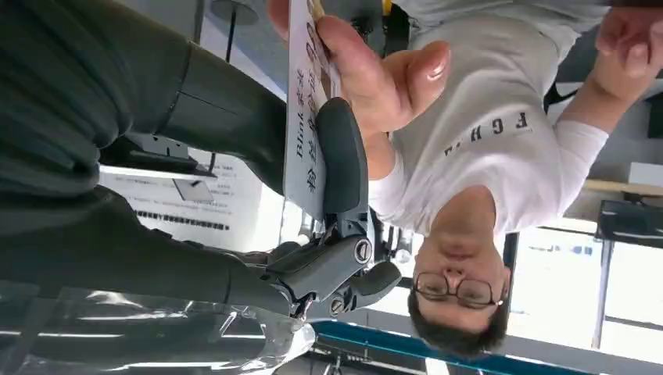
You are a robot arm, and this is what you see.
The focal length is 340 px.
### Between pixel (176, 151) and pixel (402, 187), which is at greater depth?
pixel (176, 151)

### When you look at this photo, can you tell me which of the two, pixel (485, 59) or pixel (161, 223), is positioned farther away from the camera that took it?
pixel (161, 223)

### What is the depth value of pixel (435, 116)?
76.9 centimetres

### depth of pixel (406, 202)
80.2 centimetres

### Pixel (503, 51) is how far from the camera?
73.2 centimetres

### Length of the straight line joining pixel (161, 223) and pixel (485, 59)?
513.5 centimetres

### What's the straight distance from pixel (435, 116) over to pixel (176, 151)?
77.8 centimetres

### how far between pixel (503, 51) and pixel (406, 202)
39.4 centimetres

